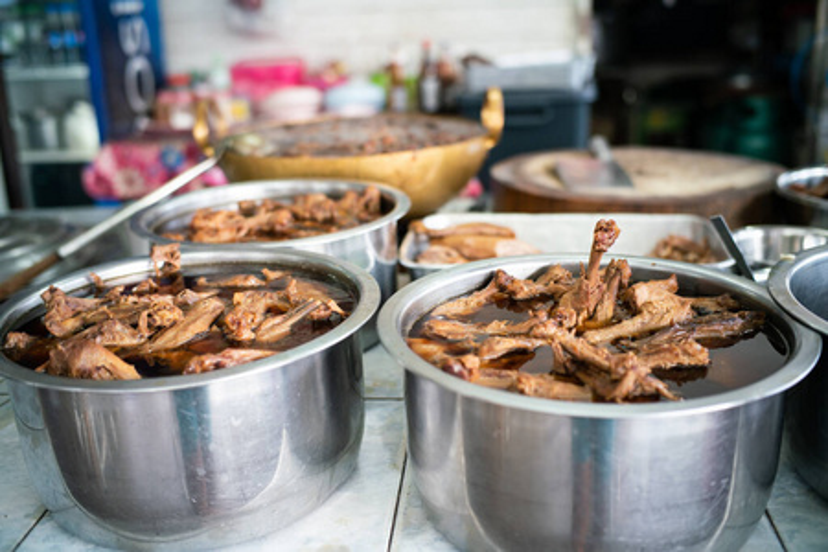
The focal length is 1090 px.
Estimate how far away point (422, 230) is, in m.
1.43
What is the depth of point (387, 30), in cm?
267.6
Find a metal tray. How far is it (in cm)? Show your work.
Location: (573, 232)
Edge pixels: (403, 240), (713, 232)
Size in the image = sqrt((713 - 403)^2 + (240 - 232)^2) = 310 px
Physical size: about 41.2 cm
Distance from the camera = focal length * physical size / size in the image = 1090 * 41.2 / 310 = 144.9 cm
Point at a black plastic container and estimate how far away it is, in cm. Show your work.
Location: (534, 122)
Edge pixels: (464, 116), (589, 111)
Size in the image = sqrt((589 - 464)^2 + (116 - 111)^2) = 125 px
Physical size: about 26.6 cm
Distance from the camera = focal length * physical size / size in the image = 1090 * 26.6 / 125 = 232.0 cm
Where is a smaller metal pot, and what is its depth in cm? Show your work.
Location: (337, 245)
Edge pixels: (135, 216), (396, 241)
Size in the image = sqrt((396 - 135)^2 + (241 - 216)^2) = 262 px
Physical size: about 32.3 cm
Distance from the camera = focal length * physical size / size in the image = 1090 * 32.3 / 262 = 134.4 cm
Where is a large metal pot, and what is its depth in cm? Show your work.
Location: (381, 166)
Edge pixels: (205, 151), (495, 144)
Size in the image = sqrt((495 - 205)^2 + (151 - 144)^2) = 290 px
Physical size: about 41.2 cm
Distance from the camera = focal length * physical size / size in the image = 1090 * 41.2 / 290 = 154.9 cm
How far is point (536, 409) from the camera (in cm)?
93.8
